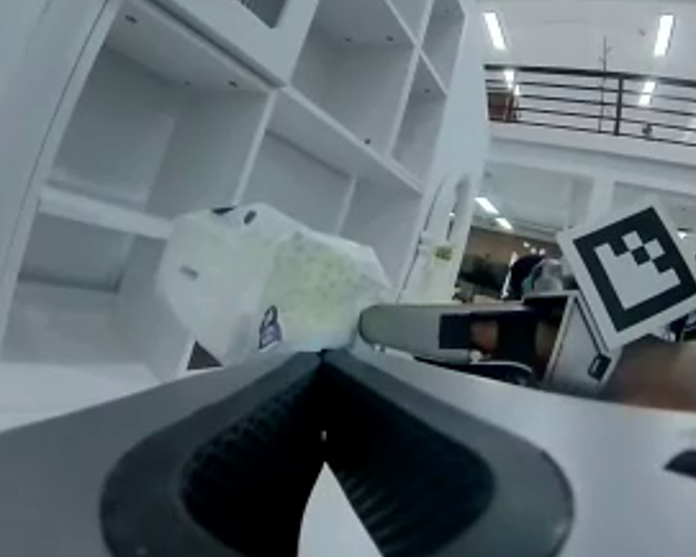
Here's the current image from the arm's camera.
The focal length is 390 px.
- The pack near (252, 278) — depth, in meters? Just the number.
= 0.198
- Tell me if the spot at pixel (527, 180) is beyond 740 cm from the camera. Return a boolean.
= False
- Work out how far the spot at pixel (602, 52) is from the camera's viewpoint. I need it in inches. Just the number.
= 169.9
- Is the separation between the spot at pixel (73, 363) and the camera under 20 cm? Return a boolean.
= False
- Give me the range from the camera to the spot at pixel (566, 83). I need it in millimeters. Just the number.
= 4482
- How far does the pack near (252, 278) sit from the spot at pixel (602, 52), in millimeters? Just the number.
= 6264
